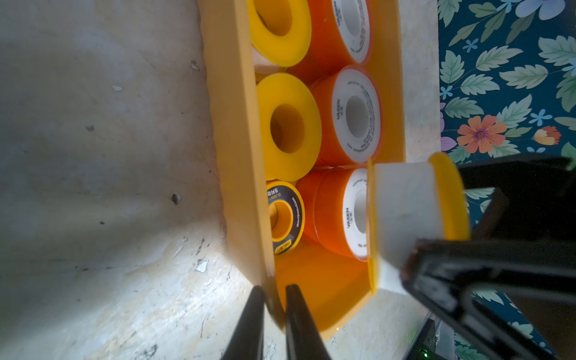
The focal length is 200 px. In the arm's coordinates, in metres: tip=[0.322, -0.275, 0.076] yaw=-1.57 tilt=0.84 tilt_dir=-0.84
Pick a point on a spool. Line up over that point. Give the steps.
Spool: at (301, 130)
Going straight down, the gripper lands at: (223, 260)
Gap right in the image: about 0.026 m
Gap up in the image: about 0.080 m
Image right, in the arm's axes = (cos(yaw), sin(yaw)) = (cos(-1.57), sin(-1.57)) = (0.001, -1.000)
Image up, in the arm's axes = (-sin(yaw), cos(yaw)) = (1.000, 0.001)
Move = gap right * image right + gap up * image up = 0.026 * (0.001, -1.000) + 0.080 * (1.000, 0.001) = (0.080, -0.026) m
New position = tip + move = (0.322, -0.275) + (0.080, -0.026) = (0.402, -0.301) m
Distance to move = sqrt(0.080^2 + (-0.026)^2) = 0.084 m
Lined up already (within 0.02 m)? 0.084 >= 0.02, so no
